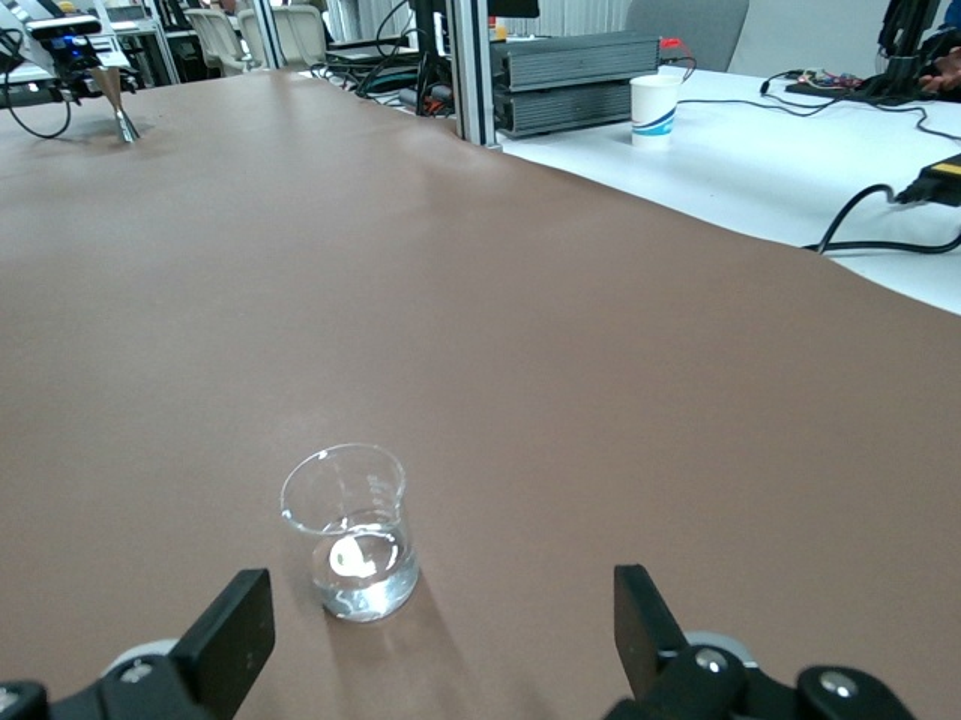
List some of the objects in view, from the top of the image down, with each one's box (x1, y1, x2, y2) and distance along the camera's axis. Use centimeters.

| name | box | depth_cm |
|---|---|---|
| white paper cup | [631, 75, 683, 148] | 77.2 |
| clear glass cup | [281, 444, 419, 622] | 25.8 |

